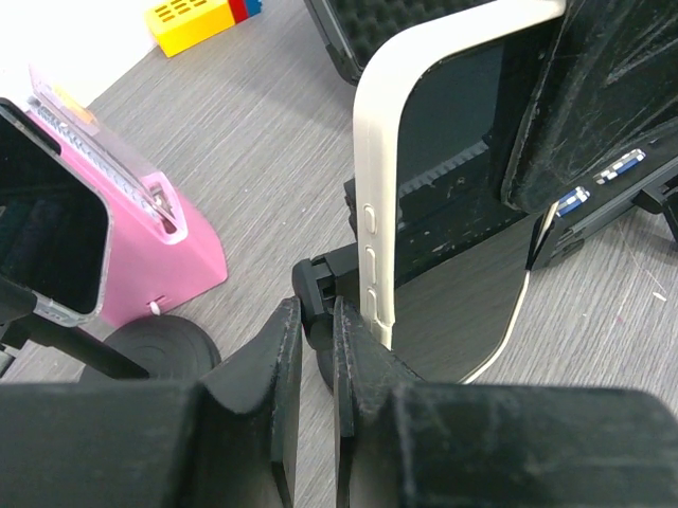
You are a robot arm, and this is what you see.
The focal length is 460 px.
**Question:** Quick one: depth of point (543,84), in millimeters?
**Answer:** 103 millimeters

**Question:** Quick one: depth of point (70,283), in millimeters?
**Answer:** 198 millimeters

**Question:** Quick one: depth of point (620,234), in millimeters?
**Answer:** 361 millimeters

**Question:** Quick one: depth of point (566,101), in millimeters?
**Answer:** 102 millimeters

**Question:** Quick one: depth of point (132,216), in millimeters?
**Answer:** 302 millimeters

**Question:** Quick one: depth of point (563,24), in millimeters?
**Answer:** 96 millimeters

